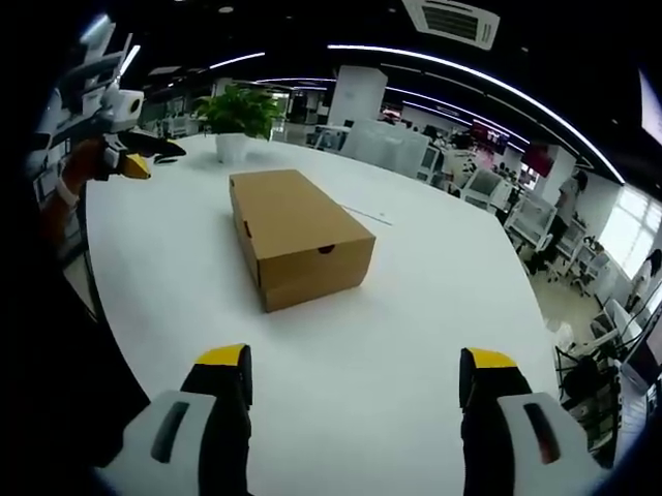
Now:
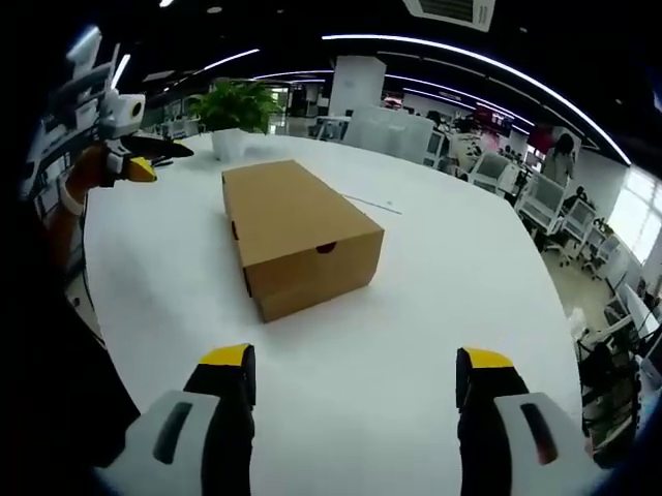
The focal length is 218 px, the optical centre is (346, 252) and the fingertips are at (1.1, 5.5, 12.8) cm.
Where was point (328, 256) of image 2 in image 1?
[327, 257]
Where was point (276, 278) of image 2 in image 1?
[281, 273]
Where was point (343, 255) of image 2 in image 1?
[340, 257]
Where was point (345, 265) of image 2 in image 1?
[341, 266]
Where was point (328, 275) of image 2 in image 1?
[325, 274]
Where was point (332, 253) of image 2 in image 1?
[330, 254]
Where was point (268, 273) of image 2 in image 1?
[275, 268]
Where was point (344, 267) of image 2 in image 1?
[340, 267]
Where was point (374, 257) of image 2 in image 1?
[366, 261]
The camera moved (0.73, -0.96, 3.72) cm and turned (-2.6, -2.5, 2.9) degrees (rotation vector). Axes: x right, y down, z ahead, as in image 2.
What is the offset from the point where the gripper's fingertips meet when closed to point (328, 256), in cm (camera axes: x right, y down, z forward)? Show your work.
Match in image 1: (327, 257)
Lens distortion: small
With the camera's turn undone = (327, 257) rotated by (2.6, 2.5, -2.9) degrees = (337, 248)
Parallax in x = 337 - 328 = 9 px, too small to triangulate
Depth ≈ 22.3 cm
Right of the camera = (x - centre x) · depth / focal length = (328 - 346) · 22.3 / 218 = -1.8 cm
Down from the camera = (y - centre y) · depth / focal length = (256 - 252) · 22.3 / 218 = 0.4 cm
From the fingertips = (right, down, depth) - fingertips = (-1.8, 0.4, 22.3) - (1.1, 5.5, 12.8) = (-2.9, -5.1, 9.5) cm
Between the fingers? no
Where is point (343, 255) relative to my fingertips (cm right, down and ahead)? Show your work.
Match in image 1: (340, 257)
Lens distortion: small
With the camera's turn undone = (340, 257) rotated by (2.6, 2.5, -2.9) degrees = (350, 247)
Parallax in y = 247 - 255 = -8 px, too small to triangulate
Depth ≈ 23.6 cm
Right of the camera = (x - centre x) · depth / focal length = (343 - 346) · 23.6 / 218 = -0.3 cm
Down from the camera = (y - centre y) · depth / focal length = (255 - 252) · 23.6 / 218 = 0.3 cm
From the fingertips = (right, down, depth) - fingertips = (-0.3, 0.3, 23.6) - (1.1, 5.5, 12.8) = (-1.4, -5.2, 10.8) cm
Between the fingers? no
